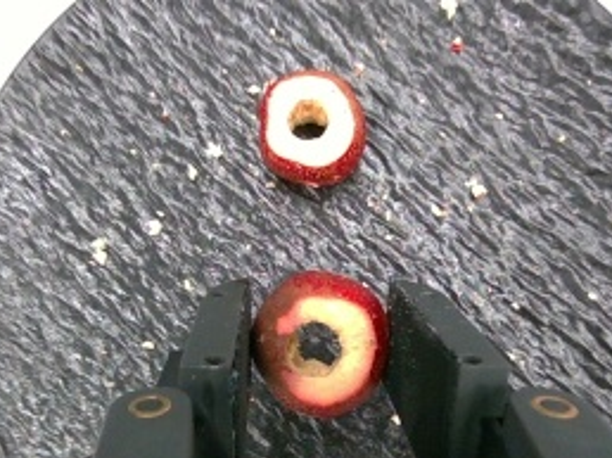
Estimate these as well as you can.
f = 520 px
Edge to edge, the cored fruit at pixel (x=347, y=354) spans 2.3 centimetres.
From where the picture was taken, the cored fruit at pixel (x=347, y=354) is about 8.7 centimetres away.
The black textured plate appears at a camera distance of 13.8 centimetres.
